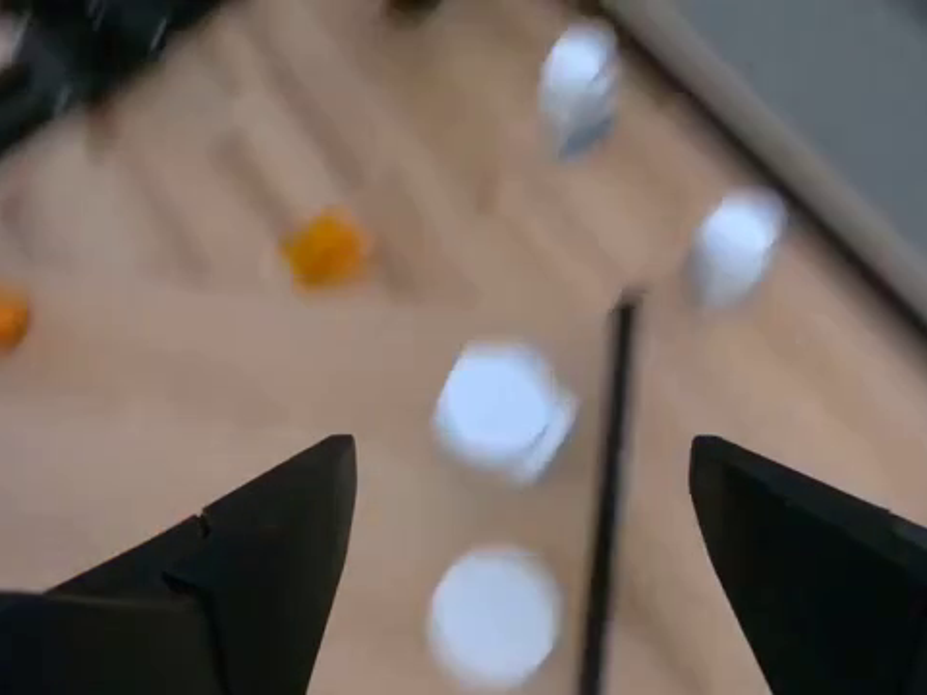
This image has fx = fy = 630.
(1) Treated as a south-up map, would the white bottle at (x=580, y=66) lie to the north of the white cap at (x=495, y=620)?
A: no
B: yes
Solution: A
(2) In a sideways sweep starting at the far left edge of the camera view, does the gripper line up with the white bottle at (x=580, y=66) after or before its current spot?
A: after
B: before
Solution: A
